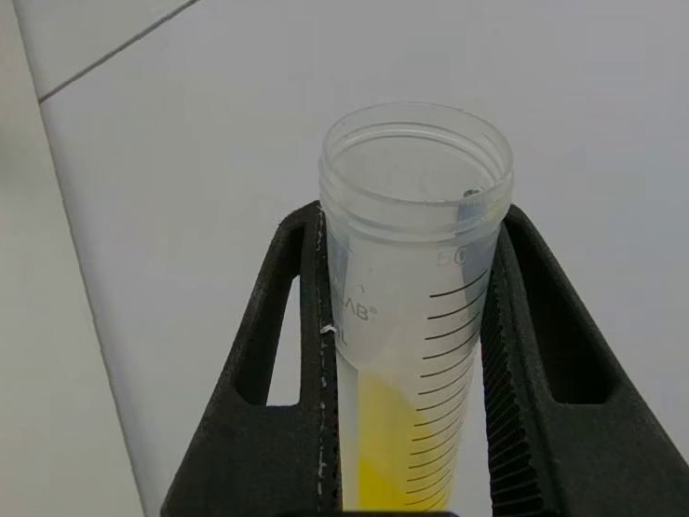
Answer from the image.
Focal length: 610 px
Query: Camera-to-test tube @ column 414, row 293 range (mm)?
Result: 109 millimetres
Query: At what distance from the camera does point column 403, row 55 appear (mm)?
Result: 366 millimetres
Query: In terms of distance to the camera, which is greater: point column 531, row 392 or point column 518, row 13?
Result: point column 518, row 13
